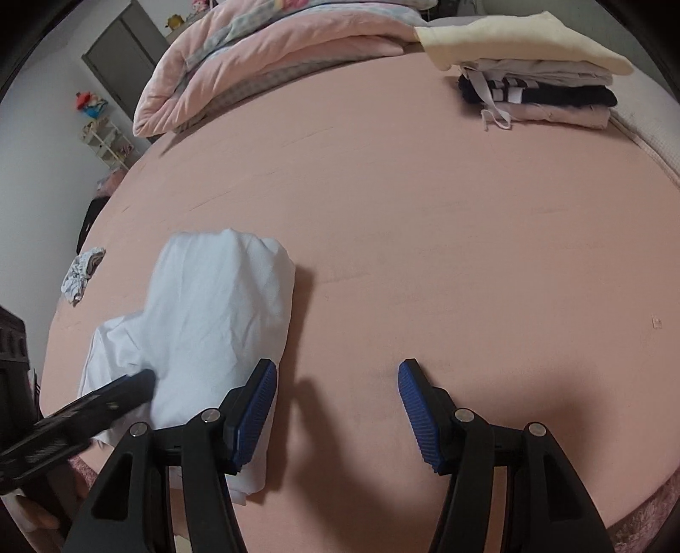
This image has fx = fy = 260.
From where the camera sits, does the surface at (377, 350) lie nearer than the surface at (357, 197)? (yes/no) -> Yes.
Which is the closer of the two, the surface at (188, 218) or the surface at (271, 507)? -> The surface at (271, 507).
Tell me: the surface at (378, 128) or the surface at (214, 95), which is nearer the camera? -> The surface at (378, 128).
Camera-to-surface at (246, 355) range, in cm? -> 11.7cm.
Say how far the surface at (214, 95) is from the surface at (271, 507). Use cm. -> 83.3cm.
